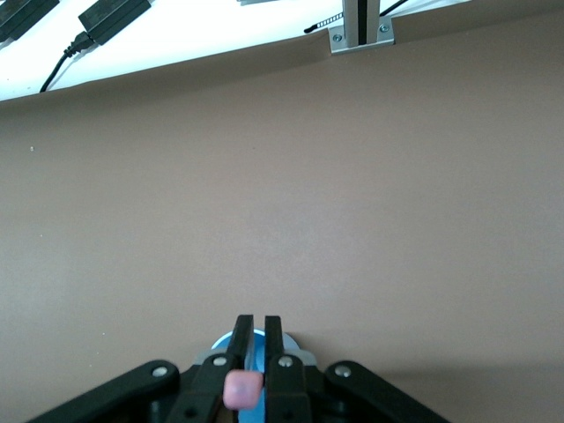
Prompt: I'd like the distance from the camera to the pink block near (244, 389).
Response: About 9.6 centimeters

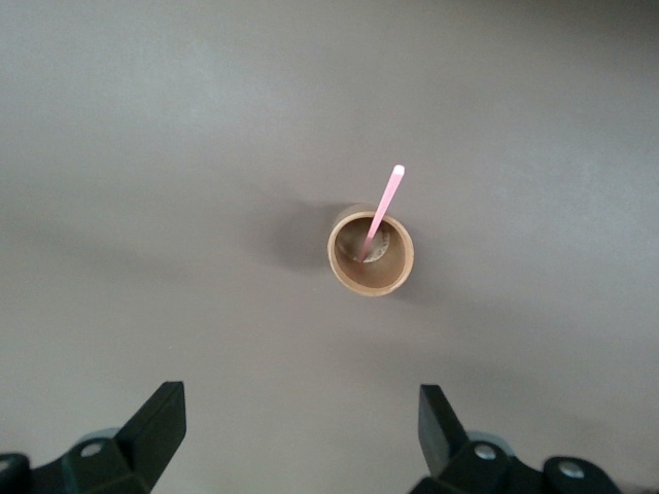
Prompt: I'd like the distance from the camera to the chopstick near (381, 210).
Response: About 34.6 centimeters

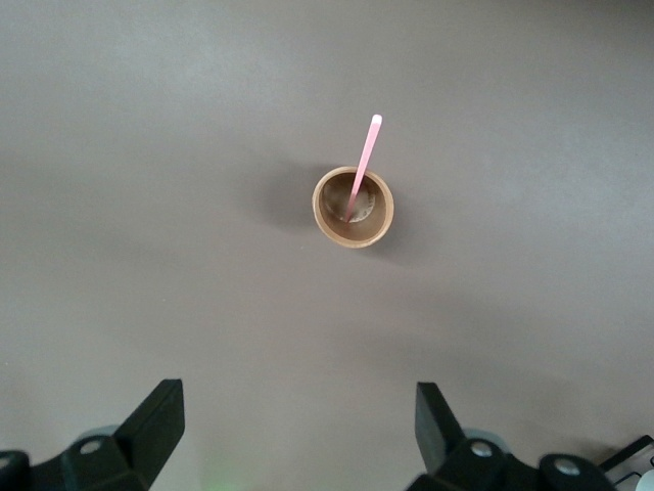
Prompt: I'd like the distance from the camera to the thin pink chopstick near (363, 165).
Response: About 36.4 centimeters

